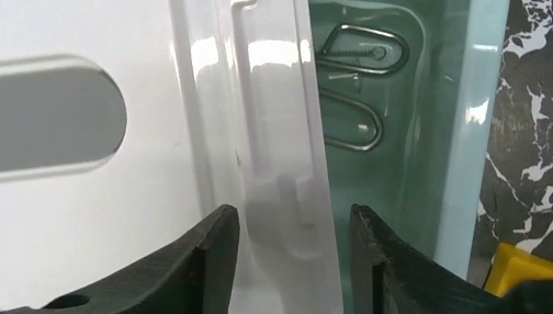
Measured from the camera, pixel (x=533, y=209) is 278mm away.
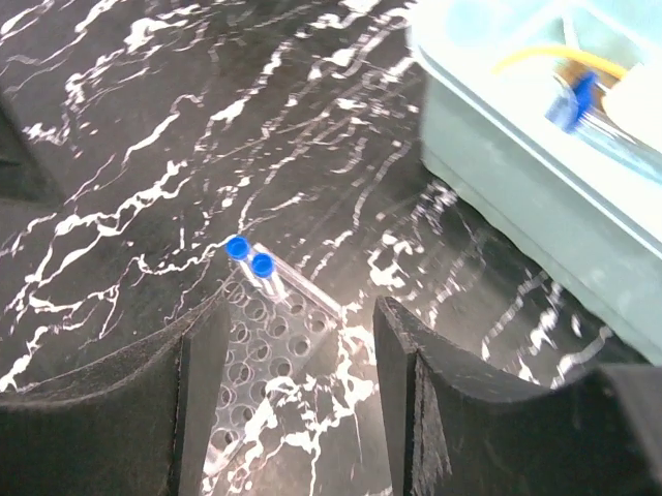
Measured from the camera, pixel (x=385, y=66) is 391mm away.
